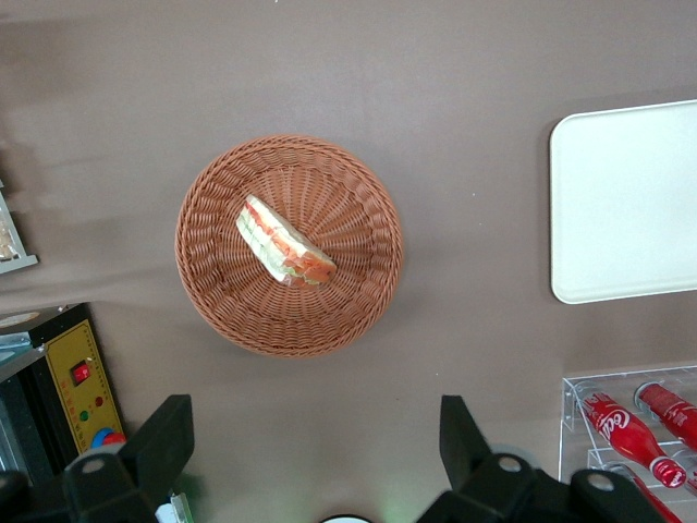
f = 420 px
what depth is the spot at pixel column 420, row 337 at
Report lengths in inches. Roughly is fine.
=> 25
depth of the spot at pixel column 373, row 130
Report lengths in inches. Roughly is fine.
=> 22
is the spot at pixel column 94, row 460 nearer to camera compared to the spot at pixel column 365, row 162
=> yes
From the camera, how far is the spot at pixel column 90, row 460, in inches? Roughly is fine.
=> 4
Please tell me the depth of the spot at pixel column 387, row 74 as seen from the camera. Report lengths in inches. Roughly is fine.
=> 21
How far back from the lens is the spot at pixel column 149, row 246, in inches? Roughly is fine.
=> 23
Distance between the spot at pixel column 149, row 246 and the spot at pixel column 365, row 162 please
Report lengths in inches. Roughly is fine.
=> 13
